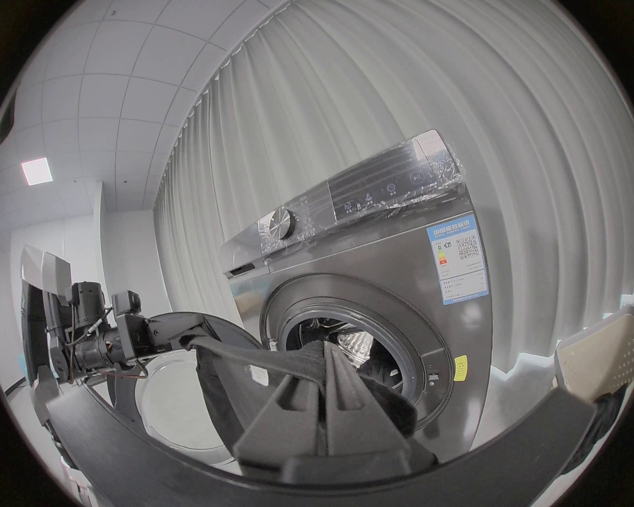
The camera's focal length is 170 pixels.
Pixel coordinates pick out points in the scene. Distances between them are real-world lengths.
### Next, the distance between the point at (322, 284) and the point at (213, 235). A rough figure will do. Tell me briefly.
~128 cm

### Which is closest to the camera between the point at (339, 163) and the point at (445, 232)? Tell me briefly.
The closer one is the point at (445, 232).

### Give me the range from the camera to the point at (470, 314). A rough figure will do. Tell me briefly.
Roughly 18 cm.

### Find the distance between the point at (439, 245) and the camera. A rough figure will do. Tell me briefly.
Maybe 20 cm.

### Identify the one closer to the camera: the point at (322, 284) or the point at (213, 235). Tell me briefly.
The closer one is the point at (322, 284).

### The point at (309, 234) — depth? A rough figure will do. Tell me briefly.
29 cm, roughly.

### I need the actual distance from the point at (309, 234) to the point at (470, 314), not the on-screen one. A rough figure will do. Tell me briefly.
Straight line: 28 cm.

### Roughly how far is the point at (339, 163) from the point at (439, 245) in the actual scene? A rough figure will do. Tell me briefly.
68 cm

